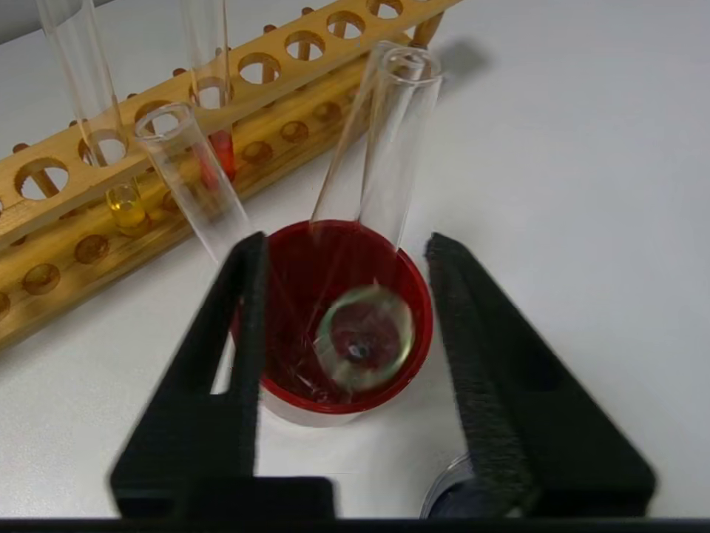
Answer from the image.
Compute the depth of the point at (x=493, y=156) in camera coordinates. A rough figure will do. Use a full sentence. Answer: In this image, the depth of the point at (x=493, y=156) is roughly 14 inches.
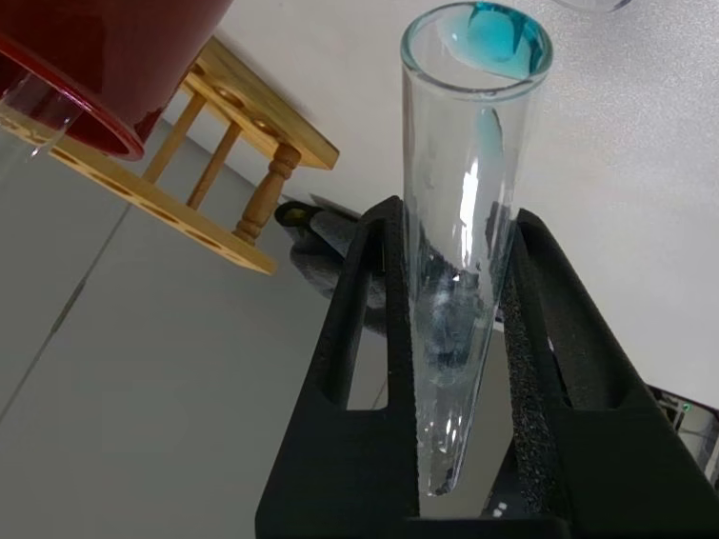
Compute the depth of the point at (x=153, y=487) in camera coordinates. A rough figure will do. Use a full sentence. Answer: In this image, the depth of the point at (x=153, y=487) is roughly 24 inches.
